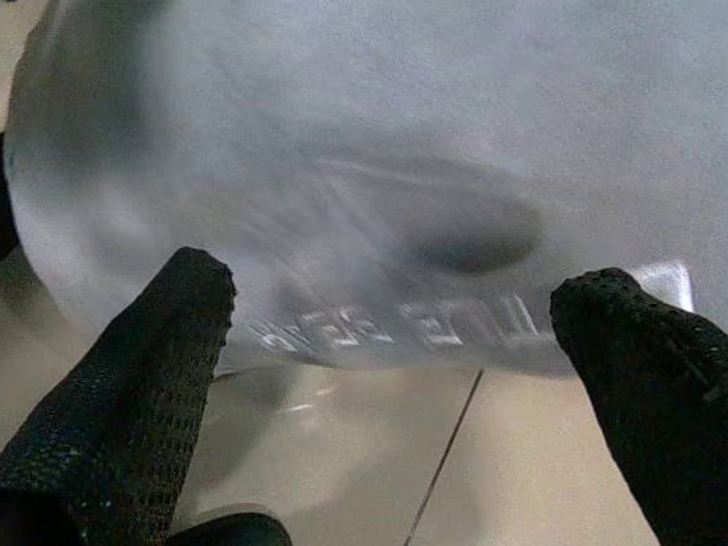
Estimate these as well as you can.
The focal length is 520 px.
Using depth, how far is the point at column 442, row 458 from the point at column 475, row 360?
Answer:
28.5 centimeters
Which is at less depth: the point at column 680, row 138 or the point at column 472, row 544?
Answer:
the point at column 680, row 138
Checking: how far is the point at column 442, row 458 from my camera right now?
Answer:
42.4 centimeters
Estimate how far the point at column 680, row 138 lies from the point at column 472, row 544 in the physical scene.
Answer:
40.0 centimeters
What's the z-distance of the point at column 278, row 223 from the camera?
Answer:
15.2 centimeters
